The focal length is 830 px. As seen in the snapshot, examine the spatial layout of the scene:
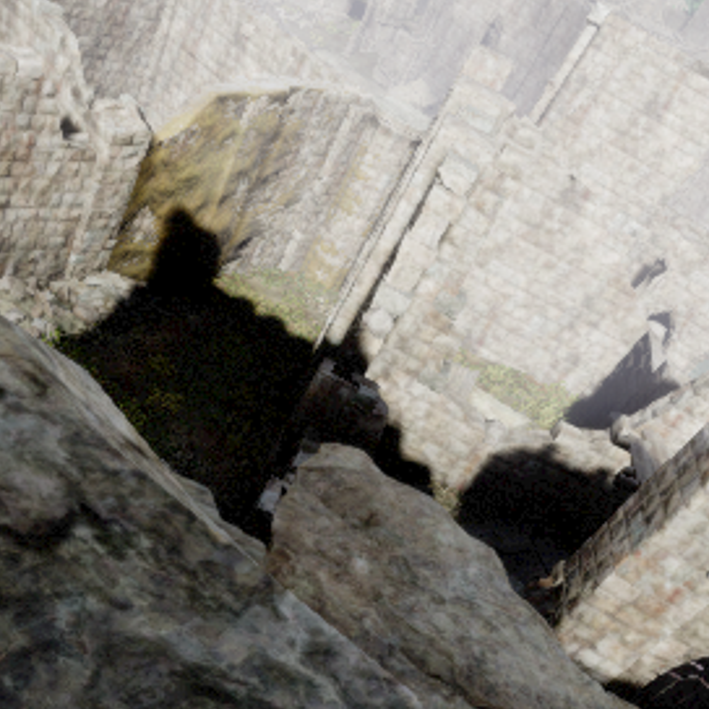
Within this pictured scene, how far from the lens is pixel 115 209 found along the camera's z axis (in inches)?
935

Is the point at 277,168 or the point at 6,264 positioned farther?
the point at 277,168

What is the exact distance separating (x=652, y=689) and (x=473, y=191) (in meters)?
11.8

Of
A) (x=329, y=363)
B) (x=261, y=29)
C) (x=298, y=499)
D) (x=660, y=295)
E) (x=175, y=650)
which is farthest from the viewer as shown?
(x=660, y=295)

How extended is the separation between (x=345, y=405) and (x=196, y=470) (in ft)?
15.5

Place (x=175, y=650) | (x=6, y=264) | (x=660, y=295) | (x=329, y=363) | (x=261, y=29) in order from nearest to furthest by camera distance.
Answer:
(x=175, y=650) < (x=329, y=363) < (x=6, y=264) < (x=261, y=29) < (x=660, y=295)

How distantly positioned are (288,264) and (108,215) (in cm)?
928

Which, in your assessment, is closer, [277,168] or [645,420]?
[645,420]

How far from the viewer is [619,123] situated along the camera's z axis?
111 feet

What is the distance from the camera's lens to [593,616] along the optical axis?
12615 mm

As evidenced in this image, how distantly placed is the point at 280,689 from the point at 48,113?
2161 centimetres

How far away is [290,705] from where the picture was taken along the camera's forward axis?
1.31m

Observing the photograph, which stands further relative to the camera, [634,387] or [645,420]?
[634,387]

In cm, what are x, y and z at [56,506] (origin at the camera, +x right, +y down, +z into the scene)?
(-54, 27, 142)

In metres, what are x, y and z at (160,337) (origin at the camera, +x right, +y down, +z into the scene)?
(-5.77, -0.45, 24.57)

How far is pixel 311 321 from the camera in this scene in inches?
1159

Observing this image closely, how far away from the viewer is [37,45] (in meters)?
24.1

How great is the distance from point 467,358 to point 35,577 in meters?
31.0

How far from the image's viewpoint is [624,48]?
38239mm

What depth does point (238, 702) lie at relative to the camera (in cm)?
127

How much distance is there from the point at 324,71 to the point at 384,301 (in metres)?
13.9

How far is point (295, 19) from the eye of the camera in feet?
257

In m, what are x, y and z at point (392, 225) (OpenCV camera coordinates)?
(0.70, -2.82, 21.15)
